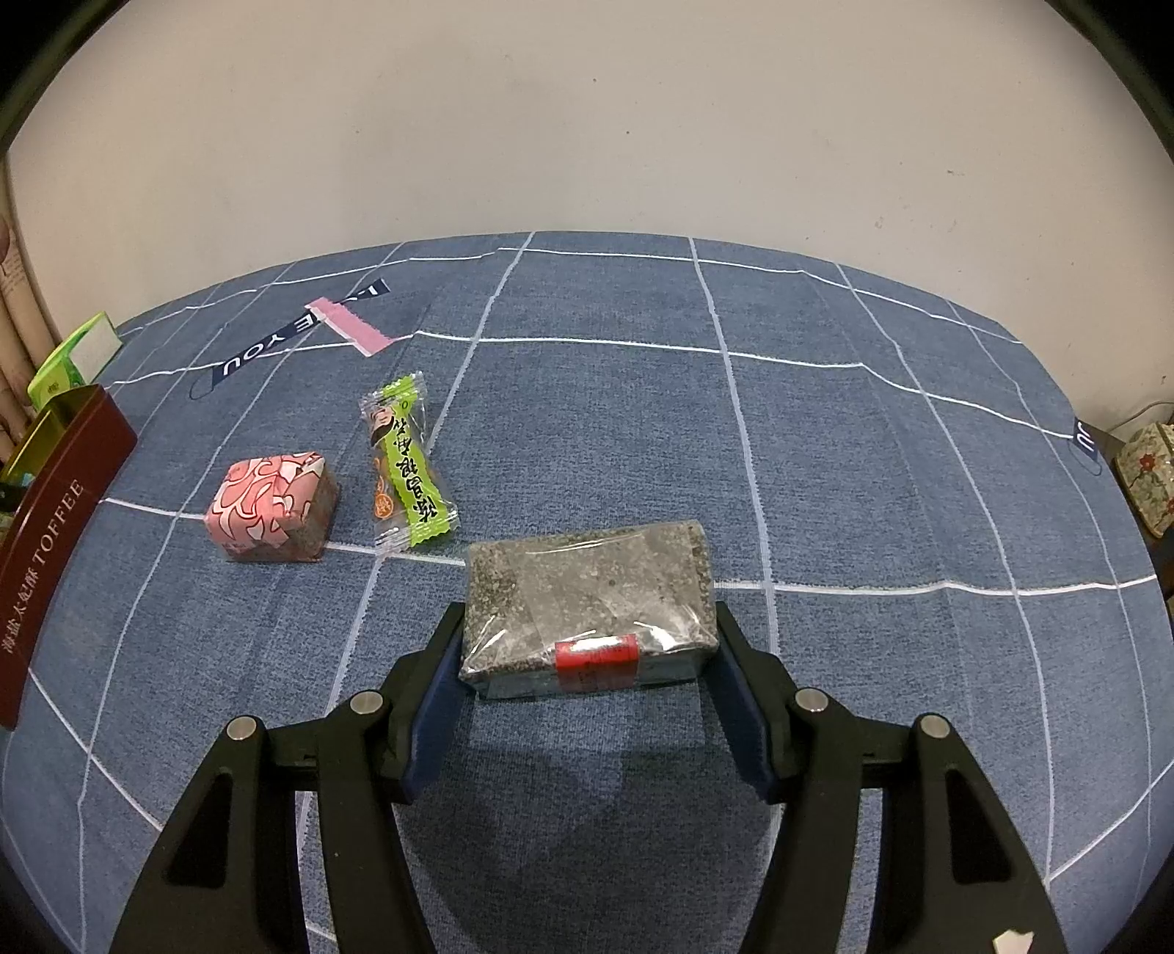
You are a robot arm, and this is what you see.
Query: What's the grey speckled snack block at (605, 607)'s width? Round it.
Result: Around 0.04 meters across.
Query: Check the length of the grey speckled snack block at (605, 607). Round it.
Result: 0.06 meters end to end.
